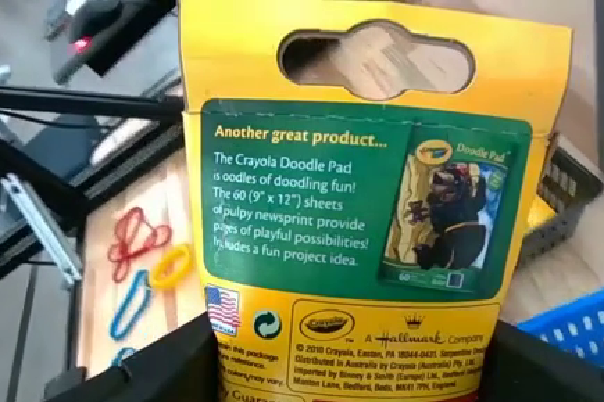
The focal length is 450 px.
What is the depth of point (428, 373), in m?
0.083
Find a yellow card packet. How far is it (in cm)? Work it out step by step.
Location: (372, 265)
Opposite edges: (195, 249), (518, 249)
Apparent size = 518 - 195 = 323 px
Physical size ≈ 5.9 cm
Depth = focal length × physical size / apparent size = 450 × 5.9 / 323 = 8.2 cm
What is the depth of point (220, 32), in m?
0.070
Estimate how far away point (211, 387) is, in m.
0.092
